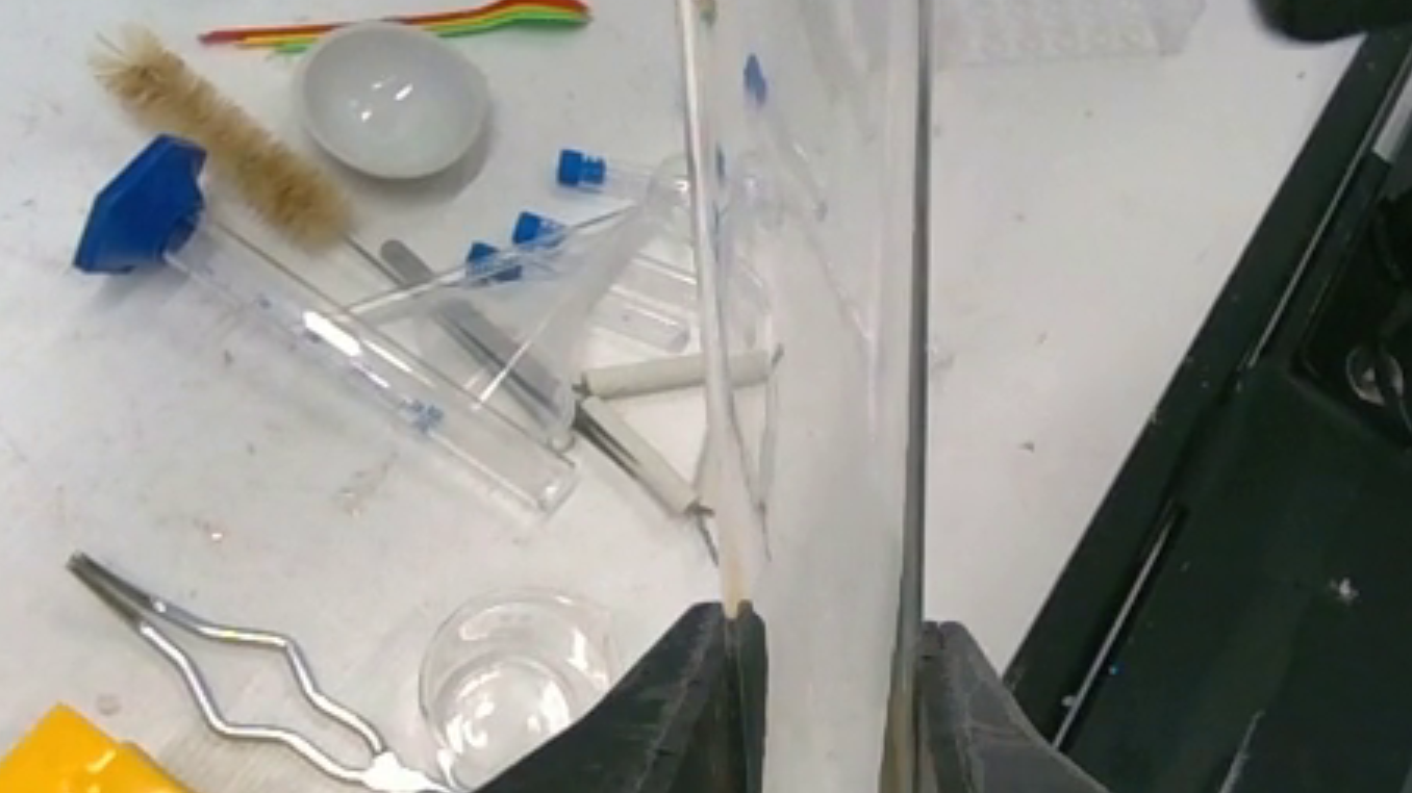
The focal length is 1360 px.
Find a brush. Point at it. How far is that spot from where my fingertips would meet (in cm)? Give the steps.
Where the fingertips would meet: pixel (832, 645), depth: about 14.9 cm
Brush: pixel (145, 76), depth: about 46.2 cm
Ahead = object depth - fingertip depth = 46.2 - 14.9 = 31.3 cm
Right of the fingertips: about -24.8 cm
Down from the fingertips: about -16.0 cm
Straight-line distance = sqrt(ahead^2 + right^2 + down^2) = sqrt(31.3^2 + (-24.8)^2 + (-16.0)^2) = 43.0 cm
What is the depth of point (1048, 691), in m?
0.521
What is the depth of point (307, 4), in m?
0.510
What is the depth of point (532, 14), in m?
0.534
